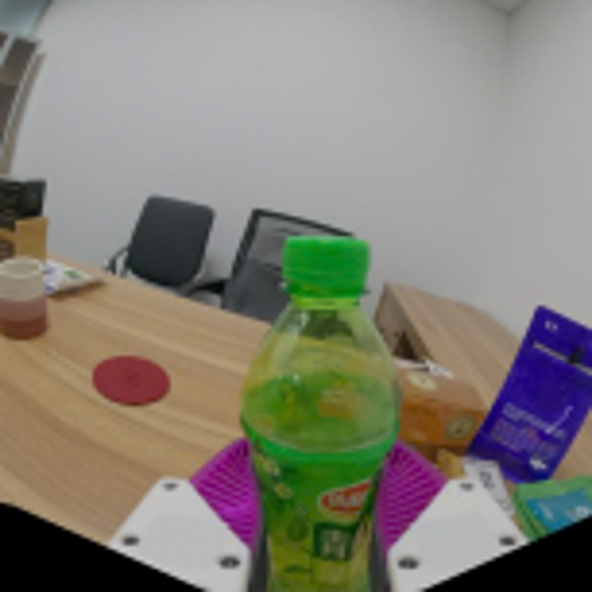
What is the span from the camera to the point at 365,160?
1.469m

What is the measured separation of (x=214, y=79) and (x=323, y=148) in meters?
0.695

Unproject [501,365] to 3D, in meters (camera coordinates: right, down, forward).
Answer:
(0.471, 0.162, 0.666)

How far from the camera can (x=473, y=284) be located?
1441mm

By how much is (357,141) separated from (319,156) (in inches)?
7.80

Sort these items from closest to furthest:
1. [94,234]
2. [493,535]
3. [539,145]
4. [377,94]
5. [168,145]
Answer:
[493,535] → [539,145] → [377,94] → [168,145] → [94,234]

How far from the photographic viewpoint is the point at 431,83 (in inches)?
52.15

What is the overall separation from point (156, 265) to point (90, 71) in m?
1.487

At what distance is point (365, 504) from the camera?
0.324 feet

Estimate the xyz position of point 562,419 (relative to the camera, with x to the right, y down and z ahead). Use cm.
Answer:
(29.5, 14.0, 26.7)

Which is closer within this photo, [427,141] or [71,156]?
[427,141]

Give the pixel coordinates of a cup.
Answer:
(25, 296)

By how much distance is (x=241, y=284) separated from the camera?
1.120 meters

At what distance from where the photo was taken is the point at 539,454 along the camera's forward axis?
0.278 meters

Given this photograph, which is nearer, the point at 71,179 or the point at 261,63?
the point at 261,63

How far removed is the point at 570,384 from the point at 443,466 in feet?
0.559

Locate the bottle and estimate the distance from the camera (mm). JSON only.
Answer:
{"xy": [323, 427], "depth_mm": 88}

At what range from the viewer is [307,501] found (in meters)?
0.094

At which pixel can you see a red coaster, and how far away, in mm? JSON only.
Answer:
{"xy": [133, 377], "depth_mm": 330}

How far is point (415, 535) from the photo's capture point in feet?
0.215
